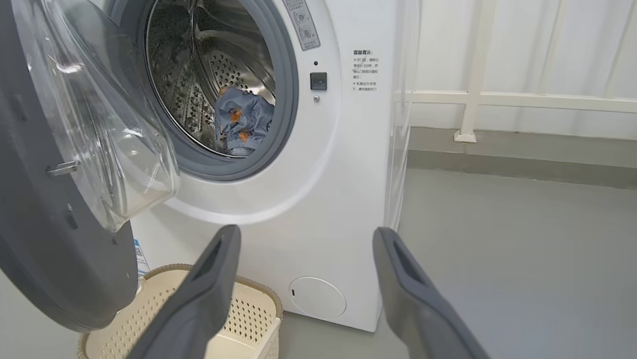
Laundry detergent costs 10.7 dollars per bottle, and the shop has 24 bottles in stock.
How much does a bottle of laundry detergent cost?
10.7 dollars
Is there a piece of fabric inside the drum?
Yes, there is a piece of fabric inside the drum.
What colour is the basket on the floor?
The basket is cream.
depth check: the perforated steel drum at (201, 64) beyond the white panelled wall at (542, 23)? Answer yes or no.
No
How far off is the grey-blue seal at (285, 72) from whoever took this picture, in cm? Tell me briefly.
43.2 centimeters.
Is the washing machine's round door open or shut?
Open
